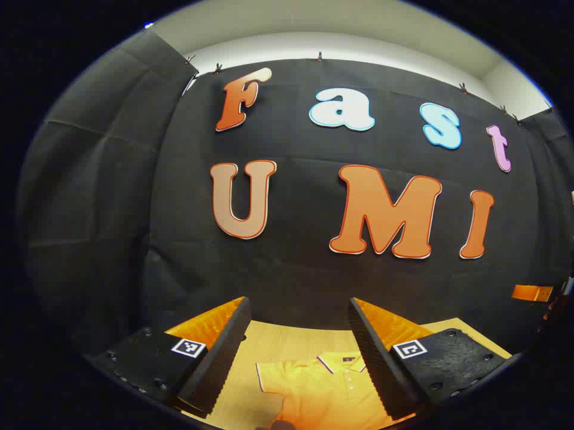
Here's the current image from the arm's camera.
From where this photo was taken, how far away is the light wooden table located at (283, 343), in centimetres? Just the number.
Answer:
54
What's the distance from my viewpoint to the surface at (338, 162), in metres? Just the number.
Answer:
0.58
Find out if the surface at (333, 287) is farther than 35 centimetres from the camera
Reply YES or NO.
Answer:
YES
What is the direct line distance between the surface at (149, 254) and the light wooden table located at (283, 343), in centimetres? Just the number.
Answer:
67
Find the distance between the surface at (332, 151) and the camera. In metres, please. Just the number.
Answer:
0.59
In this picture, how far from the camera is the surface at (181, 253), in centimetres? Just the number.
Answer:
69
